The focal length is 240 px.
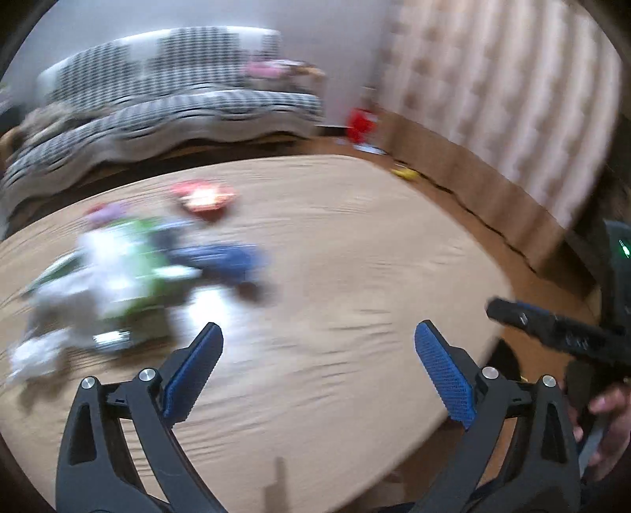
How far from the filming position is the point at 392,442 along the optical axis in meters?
0.156

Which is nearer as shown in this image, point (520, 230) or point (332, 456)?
point (332, 456)

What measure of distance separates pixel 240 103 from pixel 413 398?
111.3 centimetres

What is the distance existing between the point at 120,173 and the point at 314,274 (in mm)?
940

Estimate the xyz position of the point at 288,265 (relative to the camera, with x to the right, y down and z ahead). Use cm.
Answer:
(-3.3, 1.2, 28.4)

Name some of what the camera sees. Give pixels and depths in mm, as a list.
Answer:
- pale wooden oval counter [355, 276]: 292 mm

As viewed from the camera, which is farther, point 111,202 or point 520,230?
point 520,230

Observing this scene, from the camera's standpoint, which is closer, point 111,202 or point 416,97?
point 111,202

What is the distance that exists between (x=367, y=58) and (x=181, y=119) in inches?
76.07

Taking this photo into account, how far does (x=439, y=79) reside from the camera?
4.517ft

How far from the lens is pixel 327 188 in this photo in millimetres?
436

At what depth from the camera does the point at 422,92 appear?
1.554 m

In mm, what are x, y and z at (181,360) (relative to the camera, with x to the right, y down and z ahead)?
(-49, 38, 71)

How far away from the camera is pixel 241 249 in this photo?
9.28 inches

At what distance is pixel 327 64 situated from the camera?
1.586 m

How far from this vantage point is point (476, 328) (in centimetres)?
26.4

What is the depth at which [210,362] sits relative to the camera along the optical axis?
87mm

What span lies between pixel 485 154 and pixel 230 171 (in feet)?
5.930
